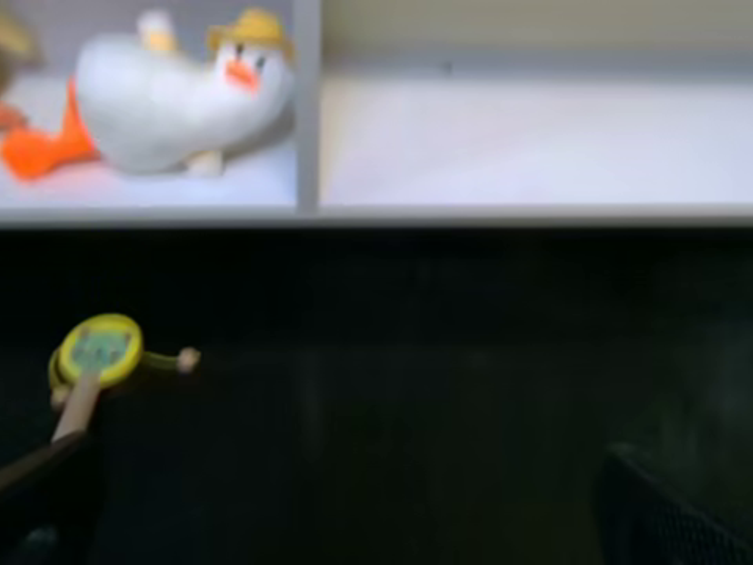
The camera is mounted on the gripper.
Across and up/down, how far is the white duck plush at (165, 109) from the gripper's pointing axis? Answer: 3.9 in to the left and 1.1 in up.
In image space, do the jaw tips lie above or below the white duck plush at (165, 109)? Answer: Below.
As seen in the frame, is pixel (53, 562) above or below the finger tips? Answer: Below.
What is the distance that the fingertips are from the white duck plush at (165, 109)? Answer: Approximately 9.1 in.
